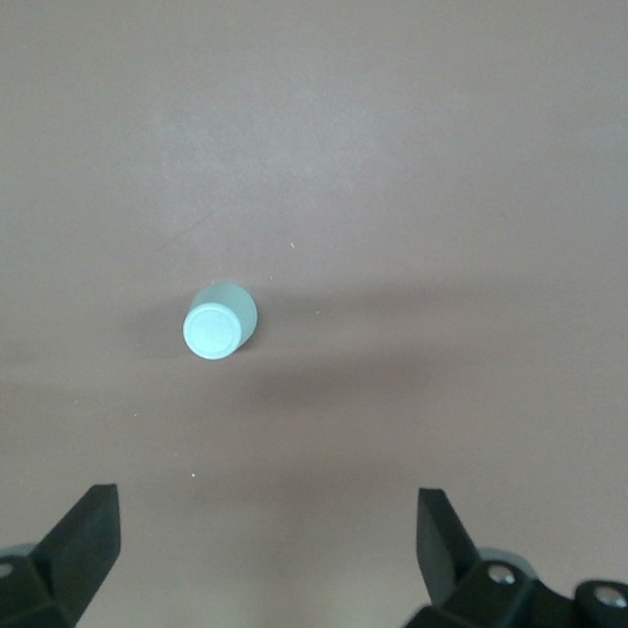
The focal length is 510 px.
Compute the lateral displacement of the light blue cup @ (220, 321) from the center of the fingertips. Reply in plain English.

My estimate is 6.9 centimetres left.

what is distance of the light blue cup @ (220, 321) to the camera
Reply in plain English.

That's 48.8 centimetres.

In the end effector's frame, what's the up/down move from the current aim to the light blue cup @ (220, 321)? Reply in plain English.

Around 1.7 centimetres up, I think.

